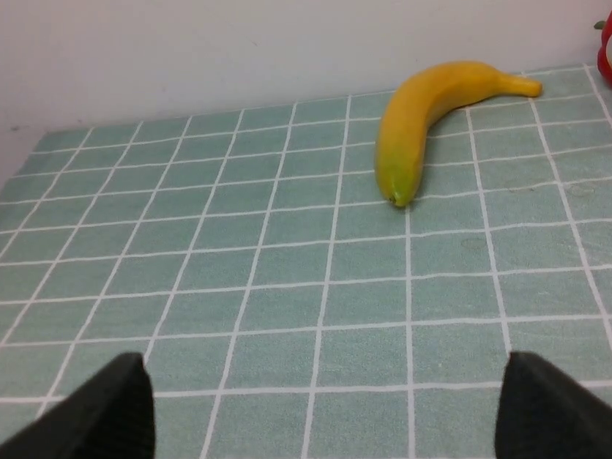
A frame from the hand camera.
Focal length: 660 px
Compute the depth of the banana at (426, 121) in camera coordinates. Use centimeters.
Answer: 46.2 cm
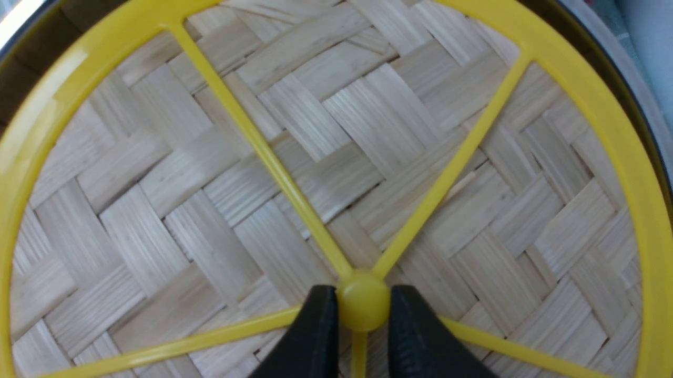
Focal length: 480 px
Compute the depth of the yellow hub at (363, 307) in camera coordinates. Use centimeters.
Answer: 12.0 cm
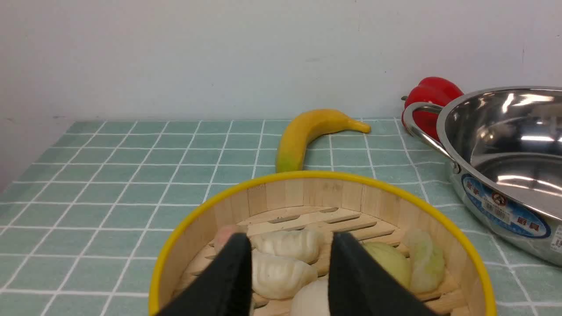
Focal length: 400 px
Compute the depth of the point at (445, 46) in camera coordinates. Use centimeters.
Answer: 51.8 cm
